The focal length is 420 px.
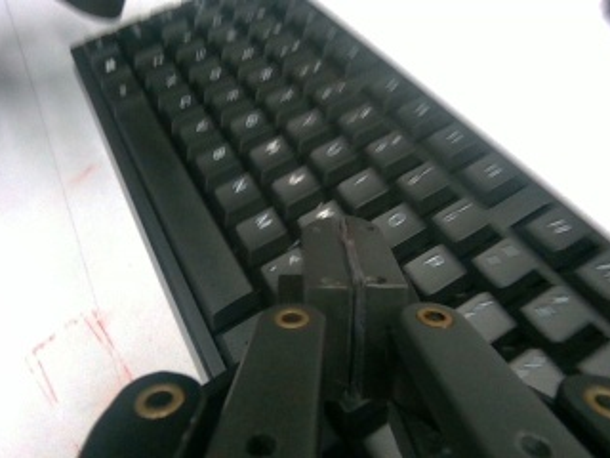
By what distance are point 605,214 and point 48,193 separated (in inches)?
9.01

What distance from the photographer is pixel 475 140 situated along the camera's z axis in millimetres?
153

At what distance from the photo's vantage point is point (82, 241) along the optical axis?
0.542ft

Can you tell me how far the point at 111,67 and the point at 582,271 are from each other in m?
0.21

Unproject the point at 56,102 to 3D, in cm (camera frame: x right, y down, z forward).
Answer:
(-13.2, -6.7, 21.7)

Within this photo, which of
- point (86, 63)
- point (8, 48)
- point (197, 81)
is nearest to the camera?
point (197, 81)

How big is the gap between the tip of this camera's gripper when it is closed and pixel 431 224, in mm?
42

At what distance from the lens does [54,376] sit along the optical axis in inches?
5.32

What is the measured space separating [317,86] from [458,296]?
0.349ft

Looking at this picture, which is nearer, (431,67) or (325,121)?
(325,121)

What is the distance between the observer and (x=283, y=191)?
14.6cm

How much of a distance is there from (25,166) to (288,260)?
145 millimetres

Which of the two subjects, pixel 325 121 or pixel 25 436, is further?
pixel 325 121

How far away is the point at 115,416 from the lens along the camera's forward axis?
53mm

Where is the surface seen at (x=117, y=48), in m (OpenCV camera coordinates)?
(-0.096, -0.092, 0.210)

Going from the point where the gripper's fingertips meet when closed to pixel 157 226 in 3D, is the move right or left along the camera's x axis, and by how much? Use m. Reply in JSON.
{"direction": "left", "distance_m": 0.061}

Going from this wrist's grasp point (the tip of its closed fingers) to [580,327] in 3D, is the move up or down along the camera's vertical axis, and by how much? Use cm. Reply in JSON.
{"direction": "down", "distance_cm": 2.0}

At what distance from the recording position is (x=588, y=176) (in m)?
0.17

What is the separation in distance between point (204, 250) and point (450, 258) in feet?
0.26

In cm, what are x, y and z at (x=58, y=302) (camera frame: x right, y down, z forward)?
(-9.1, 2.7, 15.1)

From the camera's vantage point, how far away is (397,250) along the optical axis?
0.13 metres

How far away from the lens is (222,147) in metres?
0.16

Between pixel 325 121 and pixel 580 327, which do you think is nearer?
pixel 580 327

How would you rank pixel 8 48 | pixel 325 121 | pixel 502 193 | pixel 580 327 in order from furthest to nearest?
pixel 8 48 > pixel 325 121 > pixel 502 193 > pixel 580 327

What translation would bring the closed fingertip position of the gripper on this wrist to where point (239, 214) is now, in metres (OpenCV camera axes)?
(-0.030, -0.011, 0.032)

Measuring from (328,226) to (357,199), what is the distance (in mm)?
41

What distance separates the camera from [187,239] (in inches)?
5.57
